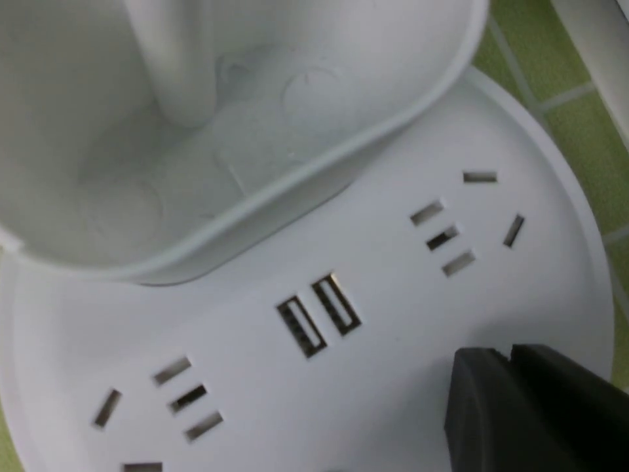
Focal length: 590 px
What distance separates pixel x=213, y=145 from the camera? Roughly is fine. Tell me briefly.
From the lens, pixel x=213, y=145 is about 120mm away.
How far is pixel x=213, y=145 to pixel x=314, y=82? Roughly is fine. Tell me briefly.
Pixel x=314, y=82 lies at a distance from pixel x=213, y=145 of about 24mm.
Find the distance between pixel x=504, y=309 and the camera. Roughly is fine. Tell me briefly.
Along the camera's viewing axis, pixel x=504, y=309 is 121mm out.
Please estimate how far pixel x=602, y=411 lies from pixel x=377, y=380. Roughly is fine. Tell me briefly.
Measured point to point, pixel x=602, y=411 and pixel x=377, y=380 are 39mm apart.
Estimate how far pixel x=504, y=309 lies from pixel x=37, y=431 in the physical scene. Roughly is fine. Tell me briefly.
The real-world distance between pixel x=37, y=431 and pixel x=504, y=309 is approximately 94mm.
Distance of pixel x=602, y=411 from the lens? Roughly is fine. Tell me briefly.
Pixel x=602, y=411 appears at a camera distance of 94mm.
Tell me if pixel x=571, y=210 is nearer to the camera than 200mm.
yes
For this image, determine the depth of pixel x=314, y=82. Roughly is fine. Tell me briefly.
The distance from the camera to pixel x=314, y=82 is 123mm.
